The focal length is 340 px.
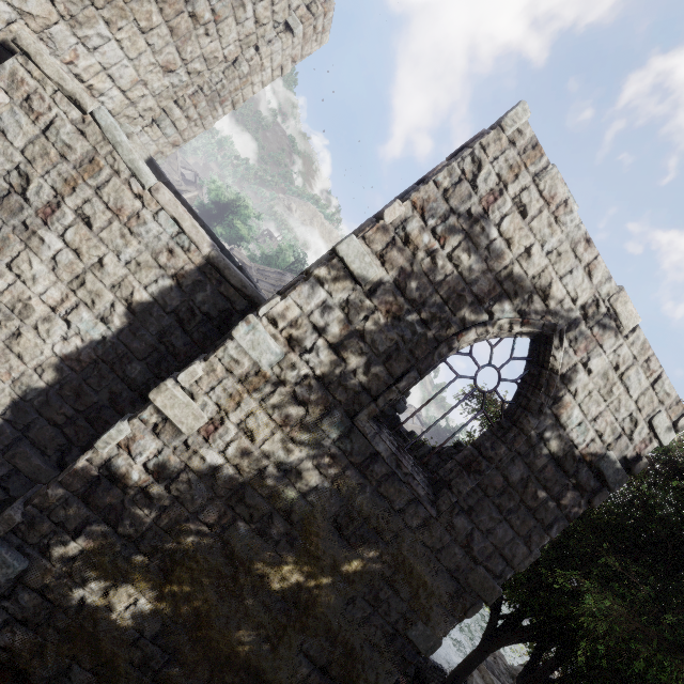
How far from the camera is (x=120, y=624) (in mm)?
4672

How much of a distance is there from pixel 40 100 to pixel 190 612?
7.51 m

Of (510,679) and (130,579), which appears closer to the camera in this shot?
(130,579)

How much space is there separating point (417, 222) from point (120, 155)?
446 cm

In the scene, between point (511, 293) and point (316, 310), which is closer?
point (316, 310)

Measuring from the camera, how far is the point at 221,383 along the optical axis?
4.50 meters

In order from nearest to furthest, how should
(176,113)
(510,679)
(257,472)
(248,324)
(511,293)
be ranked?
(248,324), (257,472), (511,293), (176,113), (510,679)

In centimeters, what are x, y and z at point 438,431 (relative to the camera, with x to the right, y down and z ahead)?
(1757, 1621, 6212)

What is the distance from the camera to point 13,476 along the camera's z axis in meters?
5.38

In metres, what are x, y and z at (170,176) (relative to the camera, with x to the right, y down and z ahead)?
(-25.25, -24.31, 50.34)

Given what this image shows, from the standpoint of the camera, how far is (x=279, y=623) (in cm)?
509

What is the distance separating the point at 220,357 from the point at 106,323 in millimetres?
2319

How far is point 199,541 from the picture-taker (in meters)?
4.72

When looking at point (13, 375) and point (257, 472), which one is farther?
point (13, 375)

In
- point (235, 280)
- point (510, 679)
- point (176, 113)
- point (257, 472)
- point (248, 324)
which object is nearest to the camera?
point (248, 324)

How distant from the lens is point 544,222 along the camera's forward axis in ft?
16.4

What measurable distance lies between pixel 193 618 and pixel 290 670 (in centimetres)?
176

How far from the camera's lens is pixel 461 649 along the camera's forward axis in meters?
26.3

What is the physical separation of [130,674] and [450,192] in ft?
26.4

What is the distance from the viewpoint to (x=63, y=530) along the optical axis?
4.39 metres

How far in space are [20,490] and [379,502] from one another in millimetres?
5673

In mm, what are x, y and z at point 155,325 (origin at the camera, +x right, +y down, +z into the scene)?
(-2974, -264, 5453)

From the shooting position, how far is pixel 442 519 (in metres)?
5.36
